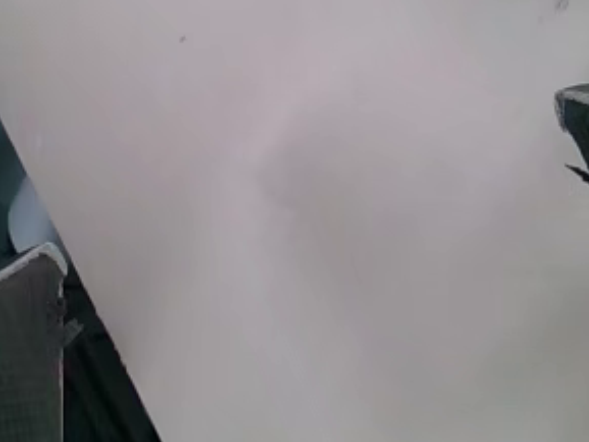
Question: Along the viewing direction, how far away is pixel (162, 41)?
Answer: 19.0 cm

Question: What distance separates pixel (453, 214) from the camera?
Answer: 14.3 cm

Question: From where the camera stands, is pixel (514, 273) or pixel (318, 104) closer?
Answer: Pixel (514, 273)

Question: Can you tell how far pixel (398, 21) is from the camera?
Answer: 15.8 cm

